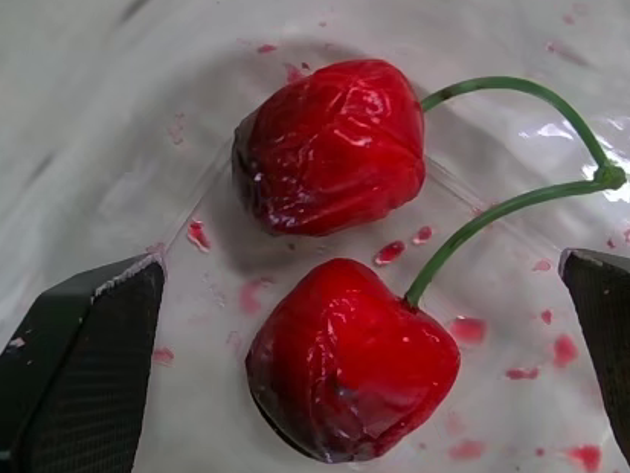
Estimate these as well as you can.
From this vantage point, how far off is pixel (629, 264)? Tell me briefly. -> Around 9.0 cm.
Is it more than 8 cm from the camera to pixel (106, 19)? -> Yep
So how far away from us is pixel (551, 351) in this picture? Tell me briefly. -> It's roughly 11.2 cm from the lens.
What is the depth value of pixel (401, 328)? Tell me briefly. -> Depth: 9.5 cm.
